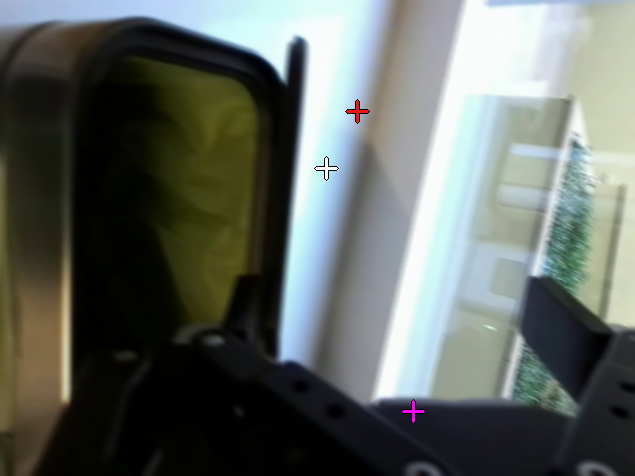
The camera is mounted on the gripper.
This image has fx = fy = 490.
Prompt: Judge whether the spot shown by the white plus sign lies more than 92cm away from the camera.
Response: Nope.

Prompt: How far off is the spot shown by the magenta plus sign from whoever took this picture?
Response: Approx. 9.4cm.

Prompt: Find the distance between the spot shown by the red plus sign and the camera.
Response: Approx. 75.6cm.

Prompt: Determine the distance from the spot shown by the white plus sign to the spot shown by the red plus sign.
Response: Approx. 11.6cm.

